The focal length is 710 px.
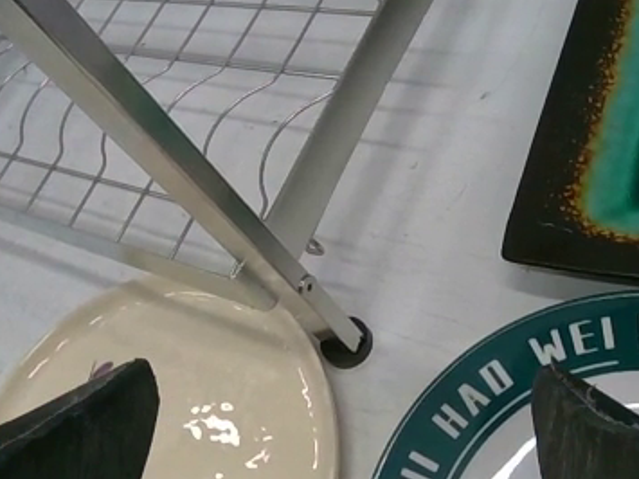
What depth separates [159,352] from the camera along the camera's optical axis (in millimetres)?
365

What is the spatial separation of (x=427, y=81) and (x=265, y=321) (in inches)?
6.12

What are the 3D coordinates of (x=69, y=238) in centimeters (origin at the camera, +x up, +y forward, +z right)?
(0.0, 35.1, -12.0)

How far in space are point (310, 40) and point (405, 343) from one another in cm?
21.6

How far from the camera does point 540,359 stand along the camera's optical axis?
0.264 metres

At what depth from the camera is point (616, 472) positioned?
3.76 inches

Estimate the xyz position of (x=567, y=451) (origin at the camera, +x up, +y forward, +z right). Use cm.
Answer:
(-3.7, 11.9, 4.4)

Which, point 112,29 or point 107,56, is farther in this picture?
point 112,29

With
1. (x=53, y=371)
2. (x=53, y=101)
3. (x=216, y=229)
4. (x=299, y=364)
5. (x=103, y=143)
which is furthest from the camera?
(x=53, y=101)

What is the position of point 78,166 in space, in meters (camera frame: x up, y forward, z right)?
(0.046, 0.476, -0.156)

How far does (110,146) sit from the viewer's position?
470mm

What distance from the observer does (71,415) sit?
0.111 metres

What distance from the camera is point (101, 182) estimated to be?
0.455m

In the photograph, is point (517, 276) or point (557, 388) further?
point (517, 276)

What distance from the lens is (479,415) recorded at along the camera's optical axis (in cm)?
26.5

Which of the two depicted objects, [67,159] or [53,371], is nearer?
[53,371]

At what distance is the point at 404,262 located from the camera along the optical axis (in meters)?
0.331

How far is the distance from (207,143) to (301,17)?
10.9 cm

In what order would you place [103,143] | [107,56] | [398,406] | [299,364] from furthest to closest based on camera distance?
[103,143], [299,364], [398,406], [107,56]

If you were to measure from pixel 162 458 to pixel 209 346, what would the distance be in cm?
5.7

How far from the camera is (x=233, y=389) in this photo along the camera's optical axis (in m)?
0.332

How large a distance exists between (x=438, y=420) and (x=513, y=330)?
0.150 feet

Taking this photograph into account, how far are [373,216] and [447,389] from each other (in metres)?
0.111
